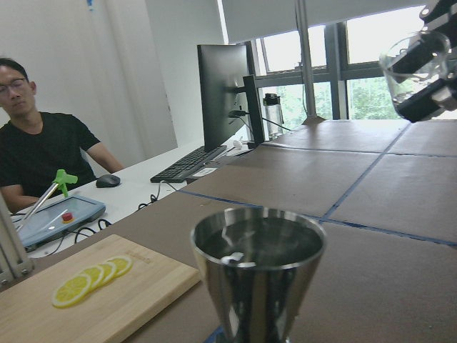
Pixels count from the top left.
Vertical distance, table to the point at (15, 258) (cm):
4
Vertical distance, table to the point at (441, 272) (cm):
0
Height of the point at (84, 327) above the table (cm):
2
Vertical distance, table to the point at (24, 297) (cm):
2
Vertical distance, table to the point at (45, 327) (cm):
2
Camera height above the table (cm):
30
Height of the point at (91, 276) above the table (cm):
3
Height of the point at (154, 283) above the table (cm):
2
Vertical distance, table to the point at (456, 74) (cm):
26
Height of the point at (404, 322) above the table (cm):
0
